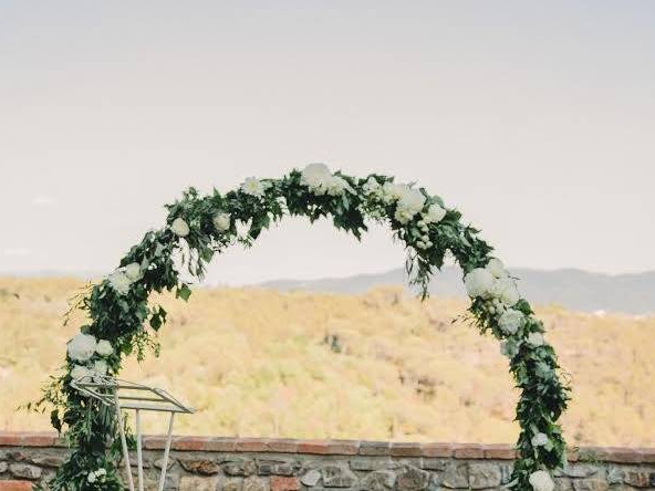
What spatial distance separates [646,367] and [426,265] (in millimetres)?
13463

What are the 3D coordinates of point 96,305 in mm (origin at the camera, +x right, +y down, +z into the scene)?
(-994, 260, 4254)

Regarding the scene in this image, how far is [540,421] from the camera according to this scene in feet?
13.7

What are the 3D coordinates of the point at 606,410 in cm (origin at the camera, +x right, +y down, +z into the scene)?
(427, 253, 1523)

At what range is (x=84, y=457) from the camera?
416 centimetres

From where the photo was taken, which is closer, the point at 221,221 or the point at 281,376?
the point at 221,221

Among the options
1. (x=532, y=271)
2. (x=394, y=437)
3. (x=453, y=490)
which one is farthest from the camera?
(x=532, y=271)

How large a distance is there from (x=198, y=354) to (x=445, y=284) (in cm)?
453

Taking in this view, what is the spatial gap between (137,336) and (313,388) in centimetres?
1027

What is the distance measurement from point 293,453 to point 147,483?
0.80 meters

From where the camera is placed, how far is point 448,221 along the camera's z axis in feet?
14.2

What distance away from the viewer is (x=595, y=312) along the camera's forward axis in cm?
1818

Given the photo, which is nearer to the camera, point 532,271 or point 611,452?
point 611,452

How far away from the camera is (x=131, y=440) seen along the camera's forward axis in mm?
4436

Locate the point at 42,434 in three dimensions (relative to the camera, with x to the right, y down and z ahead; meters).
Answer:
(-1.58, 1.04, 5.46)

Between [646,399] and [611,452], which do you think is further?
[646,399]

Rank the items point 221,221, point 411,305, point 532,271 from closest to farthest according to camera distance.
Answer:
point 221,221, point 411,305, point 532,271

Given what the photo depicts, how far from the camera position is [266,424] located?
13.4m

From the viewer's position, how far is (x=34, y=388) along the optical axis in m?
14.1

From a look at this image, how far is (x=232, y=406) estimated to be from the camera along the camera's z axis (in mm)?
13606

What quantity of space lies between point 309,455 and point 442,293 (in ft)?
40.9

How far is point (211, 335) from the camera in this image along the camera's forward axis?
613 inches

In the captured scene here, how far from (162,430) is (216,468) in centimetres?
797
